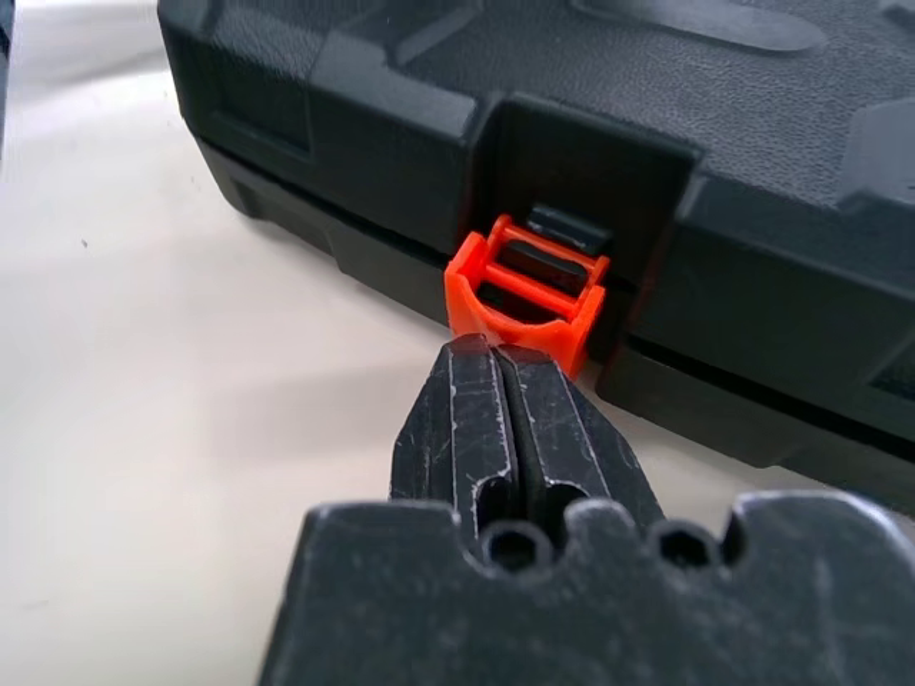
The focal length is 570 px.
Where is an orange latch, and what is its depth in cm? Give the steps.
Pixel: (528, 287)
Endpoints: (447, 263), (597, 317)
Span in the image = √((597 − 447)² + (317 − 263)²) = 159 px
Physical span ≈ 2.8 cm
Distance = focal length × physical span / span in the image = 570 × 2.8 / 159 = 10.0 cm
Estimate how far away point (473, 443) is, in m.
0.065
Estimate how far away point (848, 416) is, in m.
0.096
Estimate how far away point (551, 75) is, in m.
0.105
